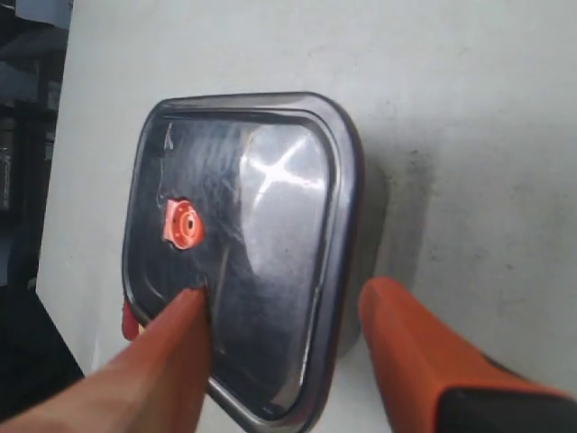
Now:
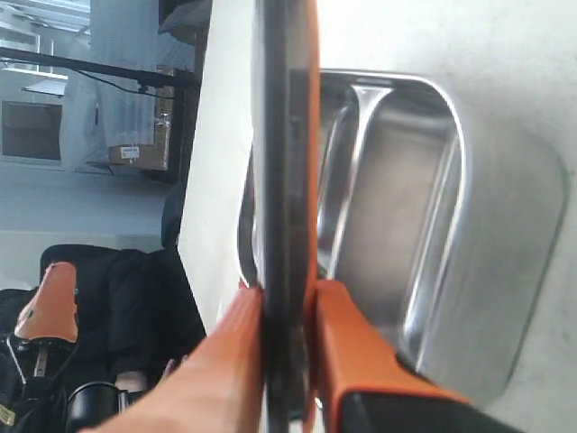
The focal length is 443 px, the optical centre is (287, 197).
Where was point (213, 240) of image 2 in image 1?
[82, 274]
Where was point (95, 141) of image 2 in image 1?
out of view
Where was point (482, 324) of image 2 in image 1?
hidden
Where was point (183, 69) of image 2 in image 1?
[24, 100]
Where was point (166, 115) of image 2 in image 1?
[5, 149]
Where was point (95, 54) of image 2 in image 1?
out of view
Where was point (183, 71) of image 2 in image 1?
[24, 102]
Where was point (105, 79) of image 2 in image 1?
out of view
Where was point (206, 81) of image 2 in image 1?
[63, 112]
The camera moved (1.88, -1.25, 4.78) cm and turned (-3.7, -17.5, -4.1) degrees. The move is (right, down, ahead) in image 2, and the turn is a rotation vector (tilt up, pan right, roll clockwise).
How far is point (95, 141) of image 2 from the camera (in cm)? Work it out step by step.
In image 1: out of view, so can't triangulate
Depth by eye ≈ 206.3 cm
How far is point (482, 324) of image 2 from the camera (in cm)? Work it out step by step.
In image 1: hidden, so can't triangulate
Depth by eye ≈ 16.9 cm
